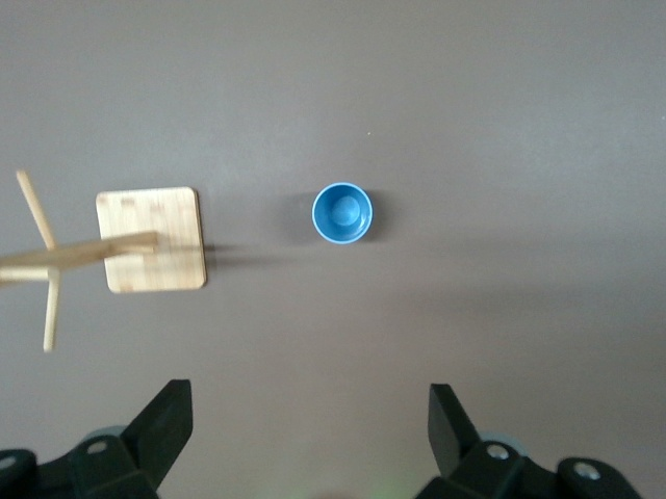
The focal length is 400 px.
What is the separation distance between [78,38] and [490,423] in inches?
35.12

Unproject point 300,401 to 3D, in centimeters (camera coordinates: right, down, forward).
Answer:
(-6.1, 24.9, 67.8)

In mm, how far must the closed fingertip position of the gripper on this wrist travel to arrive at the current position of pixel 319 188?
489

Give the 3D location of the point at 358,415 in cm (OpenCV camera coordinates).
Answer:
(3.7, 27.2, 67.7)

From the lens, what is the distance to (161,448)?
126 mm

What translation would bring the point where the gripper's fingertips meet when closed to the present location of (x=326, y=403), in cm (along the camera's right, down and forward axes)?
(-0.7, 19.0, 51.3)

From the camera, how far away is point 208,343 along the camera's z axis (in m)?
0.669

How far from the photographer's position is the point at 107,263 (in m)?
0.645

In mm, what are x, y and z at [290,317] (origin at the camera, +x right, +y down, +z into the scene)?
(-74, 104, 657)

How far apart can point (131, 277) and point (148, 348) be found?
0.414 feet

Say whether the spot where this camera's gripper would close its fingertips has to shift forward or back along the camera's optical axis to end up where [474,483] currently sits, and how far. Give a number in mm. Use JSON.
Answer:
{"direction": "back", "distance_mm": 71}

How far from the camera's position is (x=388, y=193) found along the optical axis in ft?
2.039

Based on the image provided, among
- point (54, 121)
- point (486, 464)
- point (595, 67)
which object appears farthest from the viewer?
point (54, 121)

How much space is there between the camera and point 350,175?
62.0 centimetres

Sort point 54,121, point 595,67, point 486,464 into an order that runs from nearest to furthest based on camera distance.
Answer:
point 486,464, point 595,67, point 54,121

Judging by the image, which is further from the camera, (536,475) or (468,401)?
(468,401)

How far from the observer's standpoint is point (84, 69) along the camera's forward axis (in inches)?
24.04

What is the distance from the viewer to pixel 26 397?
69.7 cm

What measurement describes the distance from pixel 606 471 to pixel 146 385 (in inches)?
28.51

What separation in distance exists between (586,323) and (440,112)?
0.407 metres

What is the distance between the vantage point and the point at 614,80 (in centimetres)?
58.5

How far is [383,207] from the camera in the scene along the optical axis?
0.625m

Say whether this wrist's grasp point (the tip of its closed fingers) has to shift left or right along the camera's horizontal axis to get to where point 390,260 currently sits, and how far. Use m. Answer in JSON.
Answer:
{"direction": "right", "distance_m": 0.096}

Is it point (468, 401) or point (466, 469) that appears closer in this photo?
point (466, 469)

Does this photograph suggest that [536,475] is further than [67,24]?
No

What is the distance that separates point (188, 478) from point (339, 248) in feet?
1.614

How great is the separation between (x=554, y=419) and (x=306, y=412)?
41.3cm
